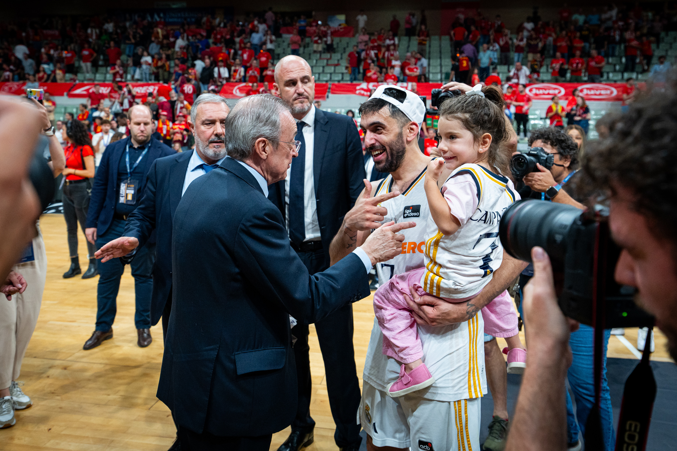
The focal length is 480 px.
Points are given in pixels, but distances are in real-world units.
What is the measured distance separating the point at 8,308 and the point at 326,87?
12.2 metres

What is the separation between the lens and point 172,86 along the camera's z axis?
14890 millimetres

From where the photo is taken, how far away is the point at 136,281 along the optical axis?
3965 millimetres

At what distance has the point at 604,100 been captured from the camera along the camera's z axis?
490 inches

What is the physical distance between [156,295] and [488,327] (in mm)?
1690

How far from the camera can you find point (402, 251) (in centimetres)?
192

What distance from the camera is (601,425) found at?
0.89 meters

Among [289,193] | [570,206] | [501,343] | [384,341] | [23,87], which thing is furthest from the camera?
[23,87]

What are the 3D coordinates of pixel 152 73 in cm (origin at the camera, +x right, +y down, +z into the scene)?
(-674, -550, 1736)

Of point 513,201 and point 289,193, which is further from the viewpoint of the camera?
point 289,193

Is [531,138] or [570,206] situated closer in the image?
[570,206]

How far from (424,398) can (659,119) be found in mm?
1325

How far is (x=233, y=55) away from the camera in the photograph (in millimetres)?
18112

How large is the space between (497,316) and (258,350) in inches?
50.4

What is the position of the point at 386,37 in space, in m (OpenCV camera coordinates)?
(1.82, -7.14, 18.11)

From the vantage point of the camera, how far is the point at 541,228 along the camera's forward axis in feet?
3.10

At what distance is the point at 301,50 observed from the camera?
1875 cm

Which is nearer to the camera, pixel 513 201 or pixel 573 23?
pixel 513 201

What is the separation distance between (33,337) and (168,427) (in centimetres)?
202

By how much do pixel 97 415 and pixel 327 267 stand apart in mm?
1671

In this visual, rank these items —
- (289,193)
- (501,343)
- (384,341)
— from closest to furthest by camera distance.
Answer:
1. (384,341)
2. (289,193)
3. (501,343)

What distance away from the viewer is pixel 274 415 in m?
1.54

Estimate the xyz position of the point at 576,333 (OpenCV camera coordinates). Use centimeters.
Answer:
(110, 50, 221)
